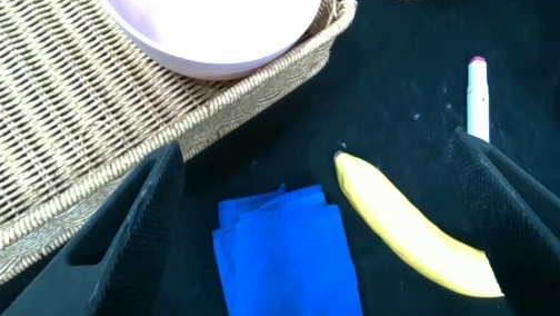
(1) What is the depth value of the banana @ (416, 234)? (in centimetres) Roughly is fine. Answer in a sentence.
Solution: The camera is separated from the banana @ (416, 234) by 27 centimetres.
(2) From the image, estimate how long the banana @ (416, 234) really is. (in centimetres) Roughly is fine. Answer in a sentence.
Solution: Along its longest axis, the banana @ (416, 234) measures 15 centimetres.
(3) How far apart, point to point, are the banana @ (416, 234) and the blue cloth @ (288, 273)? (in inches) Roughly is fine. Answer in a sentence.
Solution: The vector from the banana @ (416, 234) to the blue cloth @ (288, 273) has a length of 4 inches.
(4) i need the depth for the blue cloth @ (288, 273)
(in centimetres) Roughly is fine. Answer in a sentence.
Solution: The distance from the camera to the blue cloth @ (288, 273) is 23 centimetres.
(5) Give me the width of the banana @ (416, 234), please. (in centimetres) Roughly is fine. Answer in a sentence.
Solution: Side to side, the width of the banana @ (416, 234) is about 4 centimetres.
